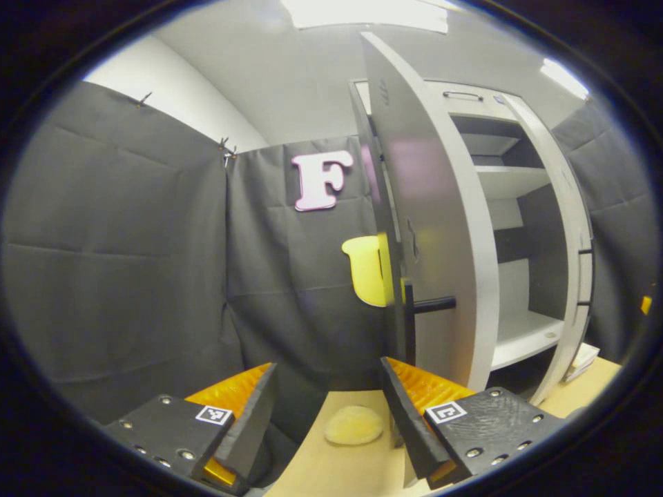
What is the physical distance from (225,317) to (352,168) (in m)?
0.964

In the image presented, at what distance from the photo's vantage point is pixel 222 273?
852mm

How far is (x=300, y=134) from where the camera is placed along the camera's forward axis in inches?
117.55

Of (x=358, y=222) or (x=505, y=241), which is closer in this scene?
(x=505, y=241)

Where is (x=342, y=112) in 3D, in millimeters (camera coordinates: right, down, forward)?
(158, -2113, 2498)

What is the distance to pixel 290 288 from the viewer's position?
2.796 feet

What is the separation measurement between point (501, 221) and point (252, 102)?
2.968m

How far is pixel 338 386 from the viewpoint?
2.576 feet

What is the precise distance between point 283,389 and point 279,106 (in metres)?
3.227

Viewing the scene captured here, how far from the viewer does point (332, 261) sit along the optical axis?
34.39 inches

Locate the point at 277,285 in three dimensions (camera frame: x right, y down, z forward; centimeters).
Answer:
(-21.8, 16.9, 85.7)

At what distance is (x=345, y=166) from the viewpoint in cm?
102.1

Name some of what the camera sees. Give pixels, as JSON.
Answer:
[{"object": "pale yellow round coaster", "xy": [353, 424]}]

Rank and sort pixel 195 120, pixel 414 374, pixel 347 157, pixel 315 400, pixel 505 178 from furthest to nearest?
pixel 195 120 → pixel 347 157 → pixel 315 400 → pixel 505 178 → pixel 414 374

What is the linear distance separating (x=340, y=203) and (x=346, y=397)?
0.982 meters

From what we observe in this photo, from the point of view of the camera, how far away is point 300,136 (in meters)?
3.016

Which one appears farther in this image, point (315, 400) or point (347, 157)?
point (347, 157)

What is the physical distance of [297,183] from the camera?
3.276ft
